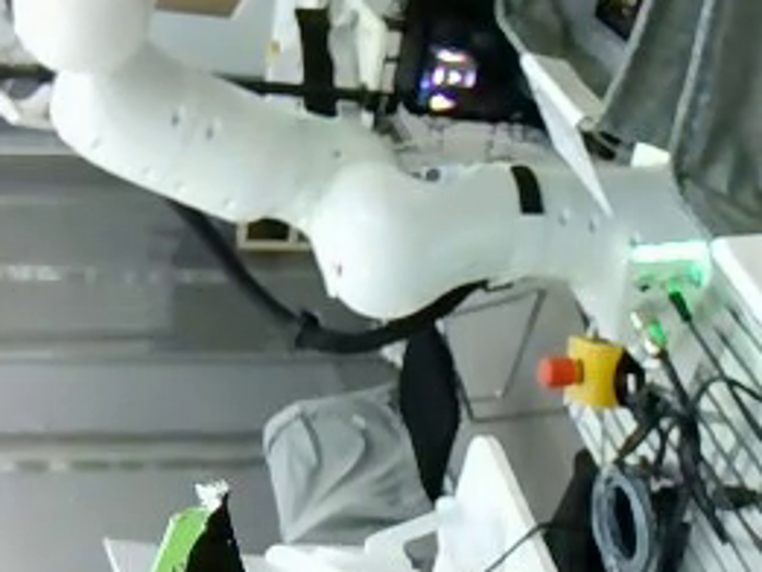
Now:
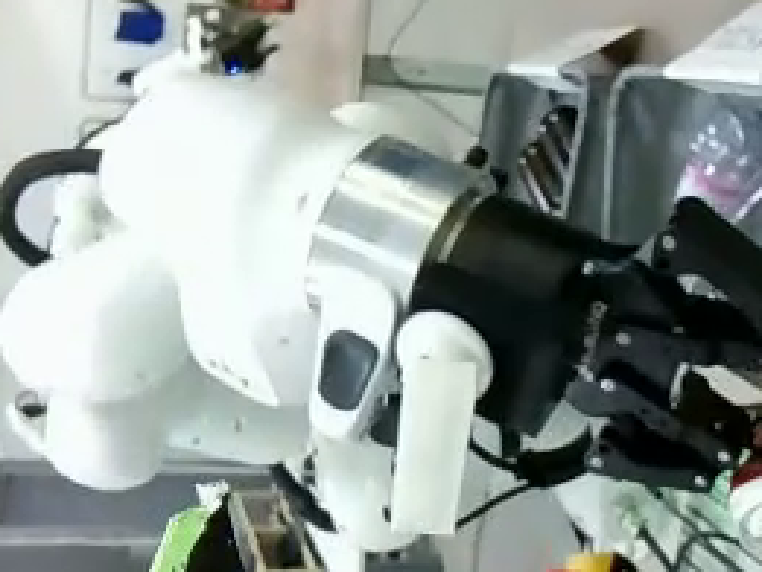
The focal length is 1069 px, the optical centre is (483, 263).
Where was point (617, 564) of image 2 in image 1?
[625, 364]
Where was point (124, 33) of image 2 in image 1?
out of view
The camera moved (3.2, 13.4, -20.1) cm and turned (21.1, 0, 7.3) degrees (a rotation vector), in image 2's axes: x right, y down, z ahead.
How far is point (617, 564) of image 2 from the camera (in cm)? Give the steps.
Same point in image 1: (625, 364)
Lens distortion: too large to triangulate
Depth: about 125.3 cm
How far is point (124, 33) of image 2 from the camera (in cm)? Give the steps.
Same point in image 1: out of view, so can't triangulate
Depth: about 516.2 cm
